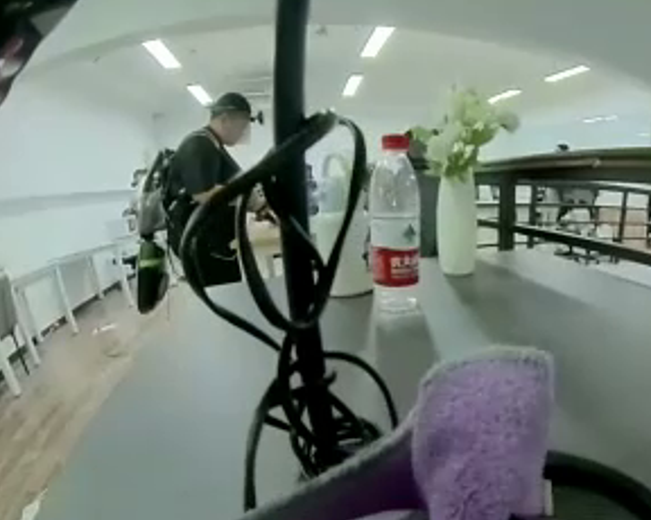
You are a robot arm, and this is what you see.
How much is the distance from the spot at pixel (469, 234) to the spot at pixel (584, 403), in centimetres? 41.7
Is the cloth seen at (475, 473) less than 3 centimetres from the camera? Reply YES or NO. NO.
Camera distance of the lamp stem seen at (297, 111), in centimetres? 12.5
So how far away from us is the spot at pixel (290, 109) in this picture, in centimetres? 12.3
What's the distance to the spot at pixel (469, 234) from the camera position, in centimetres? 57.3
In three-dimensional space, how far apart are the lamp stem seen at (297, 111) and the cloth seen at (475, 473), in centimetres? 13.2
